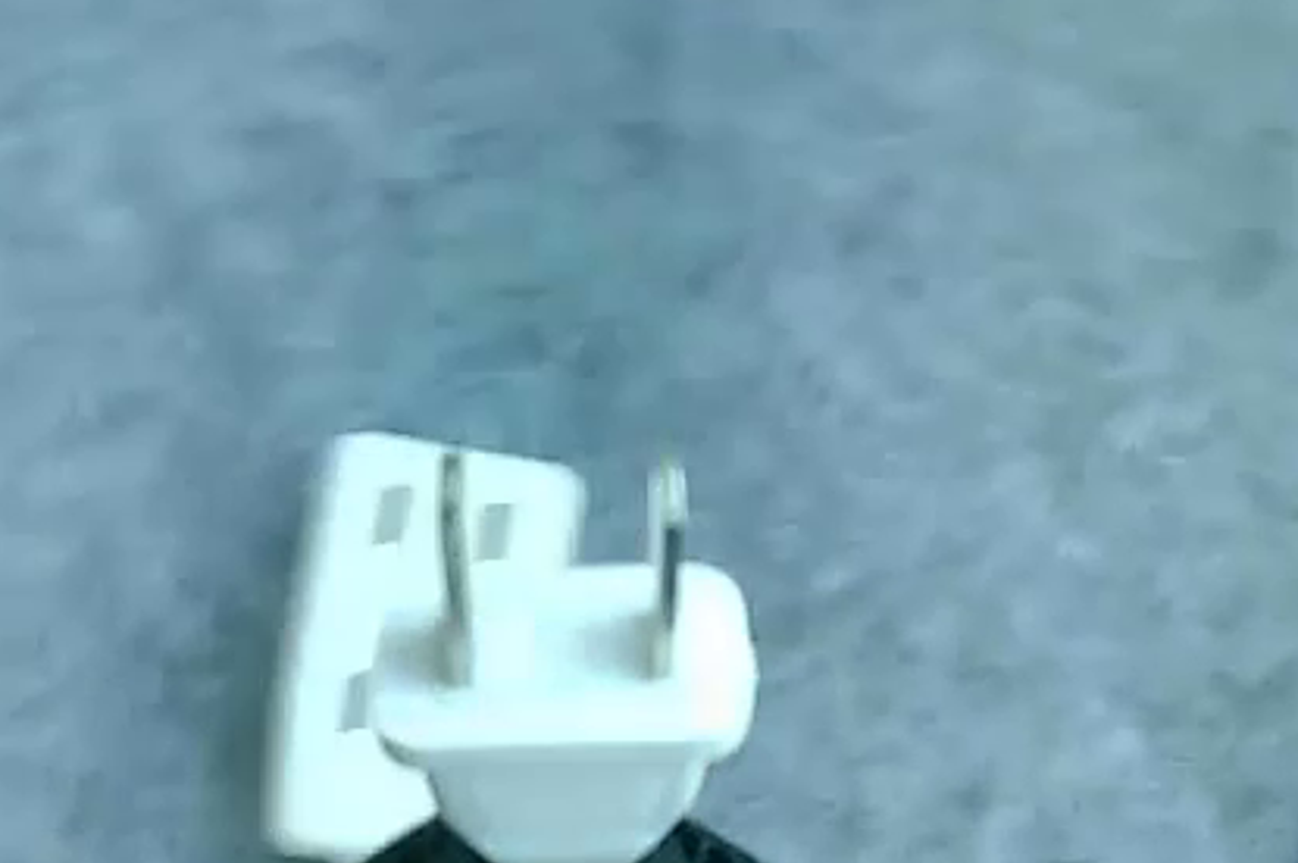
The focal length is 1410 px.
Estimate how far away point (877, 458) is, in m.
0.19
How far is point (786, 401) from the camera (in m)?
0.19
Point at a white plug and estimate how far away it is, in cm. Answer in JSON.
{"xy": [567, 701], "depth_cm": 9.9}
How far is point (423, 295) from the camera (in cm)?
18.6
